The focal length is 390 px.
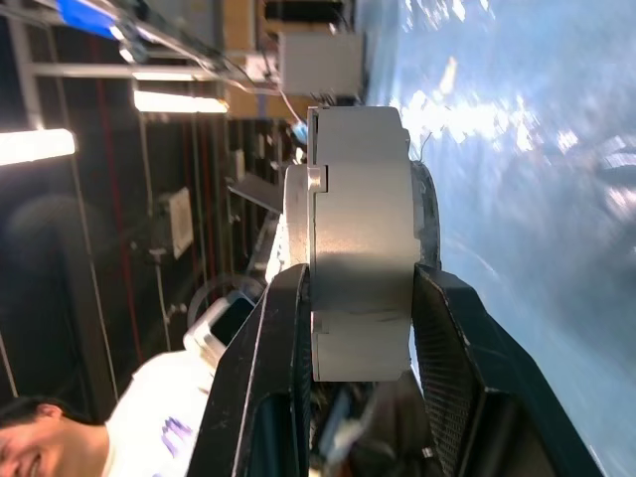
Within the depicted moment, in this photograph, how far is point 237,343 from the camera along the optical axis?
6.9 centimetres

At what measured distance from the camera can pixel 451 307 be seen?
71 millimetres

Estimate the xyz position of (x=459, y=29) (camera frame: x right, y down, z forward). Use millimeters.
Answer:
(107, -157, 288)

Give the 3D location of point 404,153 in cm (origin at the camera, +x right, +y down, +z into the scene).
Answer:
(2.3, -2.2, 9.9)

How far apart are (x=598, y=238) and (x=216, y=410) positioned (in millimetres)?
152

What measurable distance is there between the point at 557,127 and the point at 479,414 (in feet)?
0.52

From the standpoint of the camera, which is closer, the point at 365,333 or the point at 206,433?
the point at 206,433

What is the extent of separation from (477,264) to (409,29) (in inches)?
12.27

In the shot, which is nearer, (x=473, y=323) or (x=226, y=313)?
(x=473, y=323)

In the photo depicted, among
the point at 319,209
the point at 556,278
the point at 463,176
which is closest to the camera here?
the point at 319,209

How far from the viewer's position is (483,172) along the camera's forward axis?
246 mm

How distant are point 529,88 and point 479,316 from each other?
17.3 cm

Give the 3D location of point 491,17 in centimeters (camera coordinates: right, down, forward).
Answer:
(10.8, -13.8, 23.8)

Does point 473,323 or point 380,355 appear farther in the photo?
point 380,355

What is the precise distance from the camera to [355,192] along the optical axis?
95 millimetres

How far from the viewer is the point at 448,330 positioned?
0.231 feet

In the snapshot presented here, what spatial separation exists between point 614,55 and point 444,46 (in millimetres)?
201

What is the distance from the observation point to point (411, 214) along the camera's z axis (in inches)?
3.71

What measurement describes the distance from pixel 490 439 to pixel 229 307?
0.18 m

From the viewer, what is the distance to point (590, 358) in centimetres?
14.8

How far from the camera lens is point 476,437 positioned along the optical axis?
0.06 meters

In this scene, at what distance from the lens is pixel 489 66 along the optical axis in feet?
0.79

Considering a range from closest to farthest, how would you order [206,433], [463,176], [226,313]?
[206,433] → [226,313] → [463,176]
